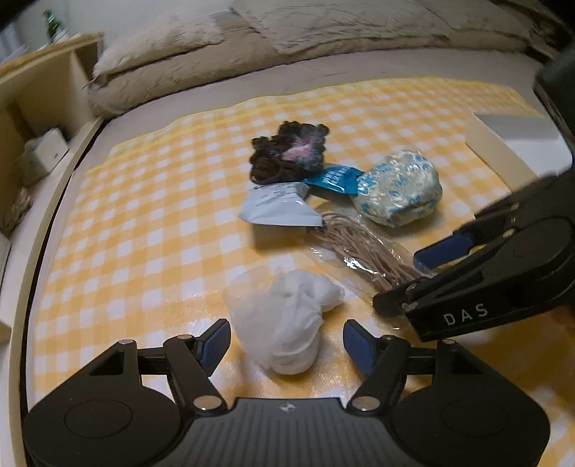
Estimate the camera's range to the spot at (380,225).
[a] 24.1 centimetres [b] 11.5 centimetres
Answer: a
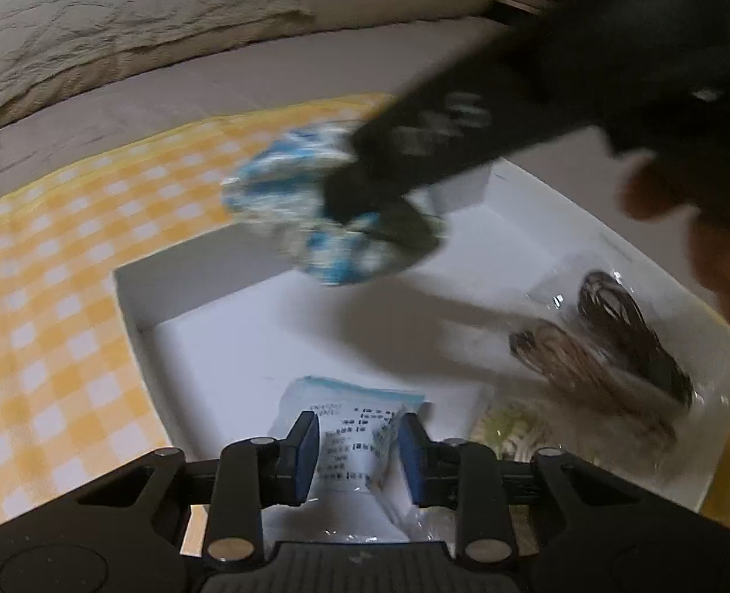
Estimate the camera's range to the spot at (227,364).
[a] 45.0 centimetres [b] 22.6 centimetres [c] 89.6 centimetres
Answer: b
